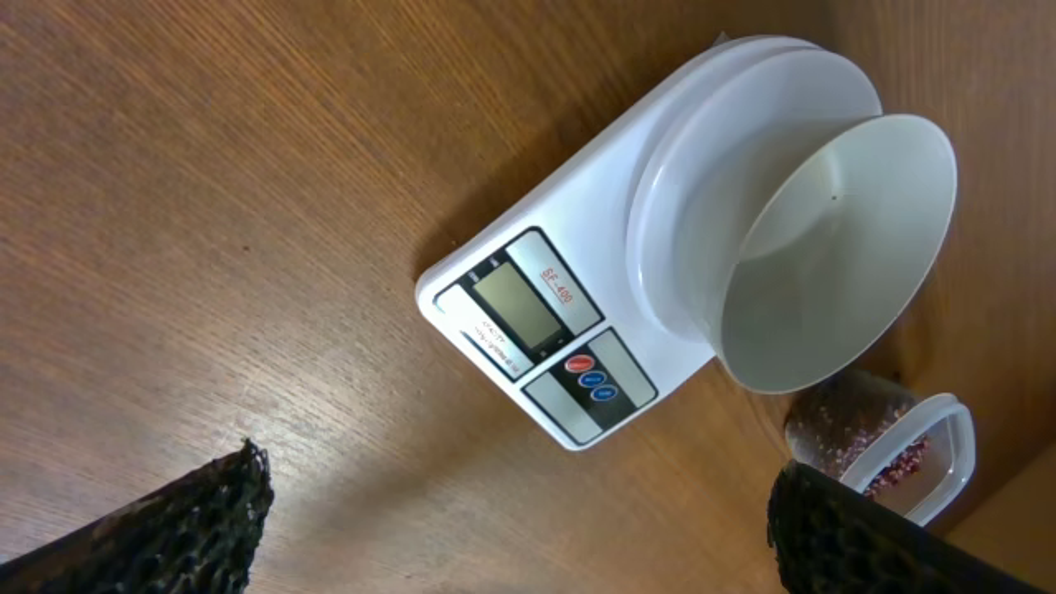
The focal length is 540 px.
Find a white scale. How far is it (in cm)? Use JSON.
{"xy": [551, 299], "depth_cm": 24.5}
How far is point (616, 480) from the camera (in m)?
0.37
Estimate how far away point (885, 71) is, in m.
0.29
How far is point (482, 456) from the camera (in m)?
0.30
